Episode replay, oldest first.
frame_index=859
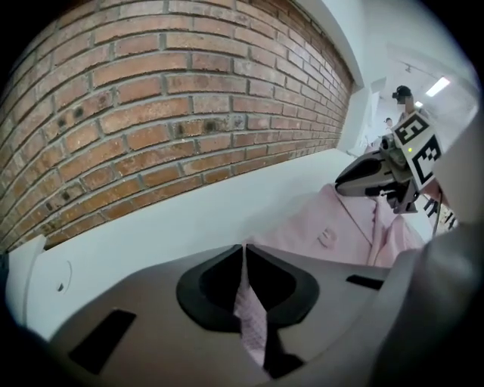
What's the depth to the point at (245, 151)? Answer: 43.4 cm
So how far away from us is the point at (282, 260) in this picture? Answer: 7.0 cm
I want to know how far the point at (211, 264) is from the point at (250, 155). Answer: 43.2 cm
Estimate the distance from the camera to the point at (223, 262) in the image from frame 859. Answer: 7.6 cm
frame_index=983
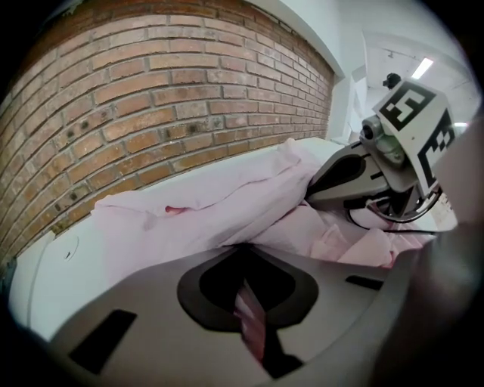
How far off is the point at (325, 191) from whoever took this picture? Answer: 11.5 cm
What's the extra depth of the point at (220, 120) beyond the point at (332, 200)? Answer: 28.8 cm
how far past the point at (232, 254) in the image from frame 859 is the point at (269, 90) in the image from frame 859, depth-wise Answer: 23.1 cm
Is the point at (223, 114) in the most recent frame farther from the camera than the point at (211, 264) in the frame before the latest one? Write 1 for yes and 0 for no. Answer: 1
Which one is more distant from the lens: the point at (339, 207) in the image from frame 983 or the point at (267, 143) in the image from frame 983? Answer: The point at (267, 143) in the image from frame 983
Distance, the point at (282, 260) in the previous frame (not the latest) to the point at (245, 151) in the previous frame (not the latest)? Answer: 41.8 cm
